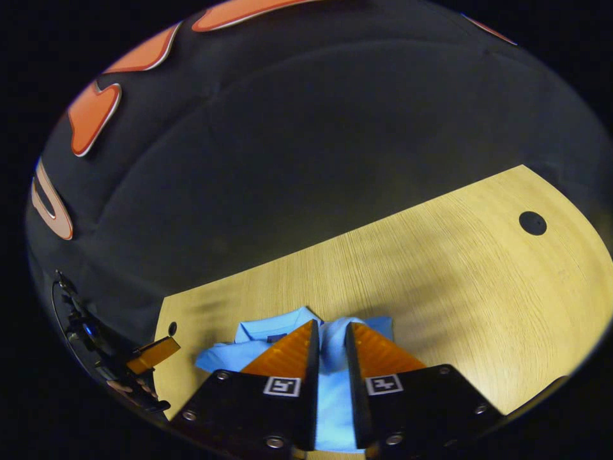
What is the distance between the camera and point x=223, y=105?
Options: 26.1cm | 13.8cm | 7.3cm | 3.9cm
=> 13.8cm
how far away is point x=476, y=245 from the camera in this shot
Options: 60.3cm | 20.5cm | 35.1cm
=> 20.5cm
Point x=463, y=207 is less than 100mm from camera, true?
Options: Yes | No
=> No
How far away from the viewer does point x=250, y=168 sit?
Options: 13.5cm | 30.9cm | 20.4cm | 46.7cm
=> 20.4cm
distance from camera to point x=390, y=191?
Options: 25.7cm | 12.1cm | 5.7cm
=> 25.7cm
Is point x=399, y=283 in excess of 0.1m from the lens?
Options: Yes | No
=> Yes
